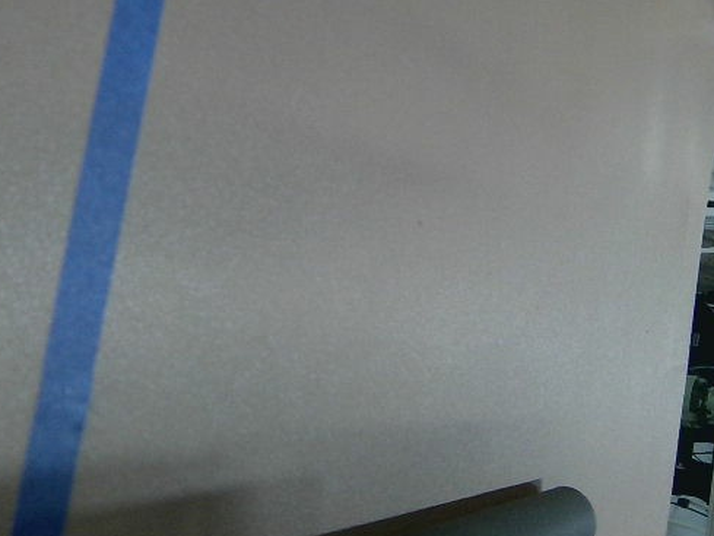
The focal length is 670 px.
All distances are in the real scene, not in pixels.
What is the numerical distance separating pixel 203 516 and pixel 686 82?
0.356 m

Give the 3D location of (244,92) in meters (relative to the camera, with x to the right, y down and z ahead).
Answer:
(-0.025, -0.040, 0.150)

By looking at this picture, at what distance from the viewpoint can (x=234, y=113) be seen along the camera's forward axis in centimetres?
14.8

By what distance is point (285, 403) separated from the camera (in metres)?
0.170

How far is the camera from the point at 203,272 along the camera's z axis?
14.7cm

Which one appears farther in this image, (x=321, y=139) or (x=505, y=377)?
(x=505, y=377)

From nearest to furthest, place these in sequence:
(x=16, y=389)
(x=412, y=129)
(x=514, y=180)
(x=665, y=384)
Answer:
(x=16, y=389), (x=412, y=129), (x=514, y=180), (x=665, y=384)

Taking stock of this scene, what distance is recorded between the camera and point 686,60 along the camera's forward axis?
0.380 m

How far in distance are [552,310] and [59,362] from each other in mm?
206

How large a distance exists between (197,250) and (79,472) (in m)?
0.050

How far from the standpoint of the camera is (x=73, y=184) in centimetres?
12.2

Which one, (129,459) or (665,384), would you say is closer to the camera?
(129,459)

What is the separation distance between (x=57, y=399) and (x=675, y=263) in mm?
362

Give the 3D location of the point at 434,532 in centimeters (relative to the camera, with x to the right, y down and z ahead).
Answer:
(2.3, 8.0, 20.9)

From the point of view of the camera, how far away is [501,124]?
0.236 meters

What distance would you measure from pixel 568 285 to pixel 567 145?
5.9 centimetres

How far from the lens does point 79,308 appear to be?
126mm

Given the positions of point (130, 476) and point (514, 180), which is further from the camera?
point (514, 180)

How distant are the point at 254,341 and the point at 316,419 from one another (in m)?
0.033

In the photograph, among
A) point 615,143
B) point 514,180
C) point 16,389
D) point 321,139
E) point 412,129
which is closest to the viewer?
point 16,389

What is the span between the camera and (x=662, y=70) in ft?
1.153

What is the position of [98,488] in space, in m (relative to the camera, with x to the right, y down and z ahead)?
(-0.051, 0.044, 0.133)

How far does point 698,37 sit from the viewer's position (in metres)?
0.391
